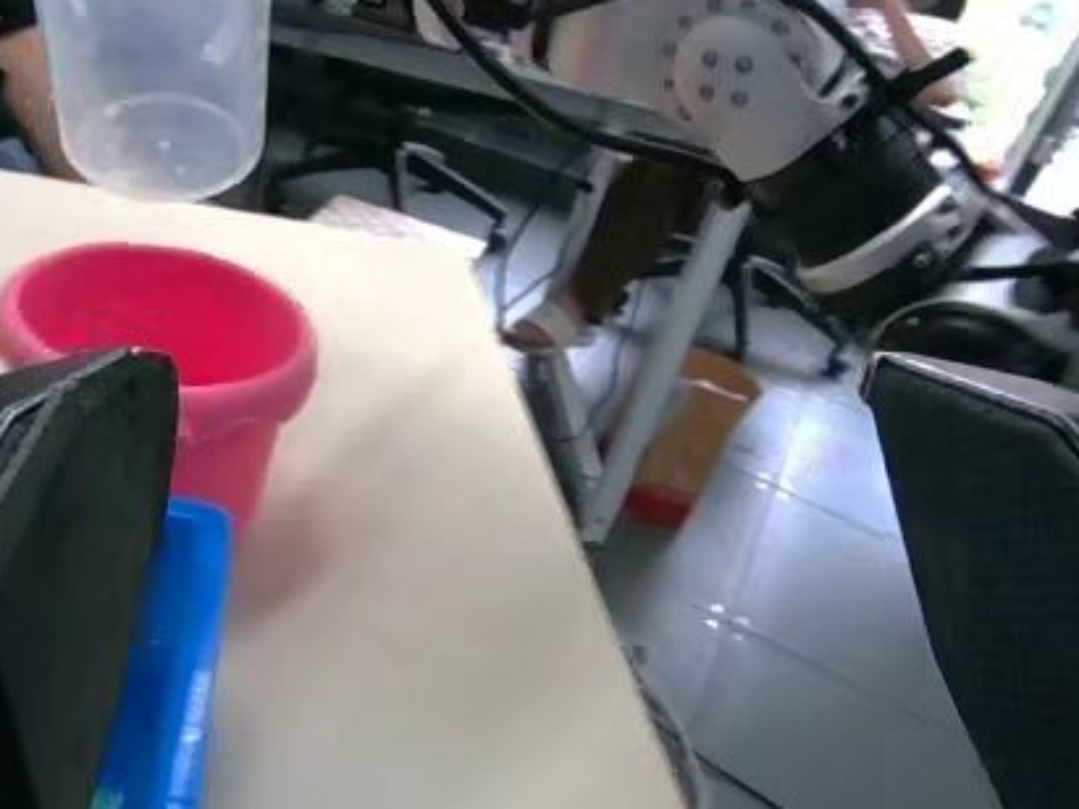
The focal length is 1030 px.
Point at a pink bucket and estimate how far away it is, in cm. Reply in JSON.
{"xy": [234, 332], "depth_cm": 40.7}
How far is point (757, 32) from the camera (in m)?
0.349
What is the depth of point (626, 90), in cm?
37.9
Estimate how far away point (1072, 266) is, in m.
0.350
